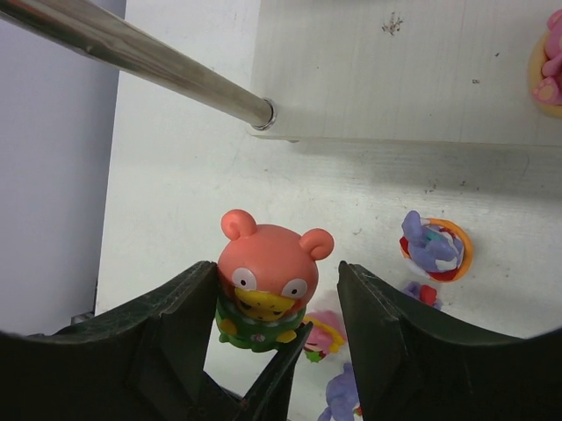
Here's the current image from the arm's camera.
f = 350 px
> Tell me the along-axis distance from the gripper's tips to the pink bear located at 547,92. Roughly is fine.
9 cm
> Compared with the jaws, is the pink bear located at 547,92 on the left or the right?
Right
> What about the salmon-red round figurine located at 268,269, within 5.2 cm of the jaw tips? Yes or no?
Yes
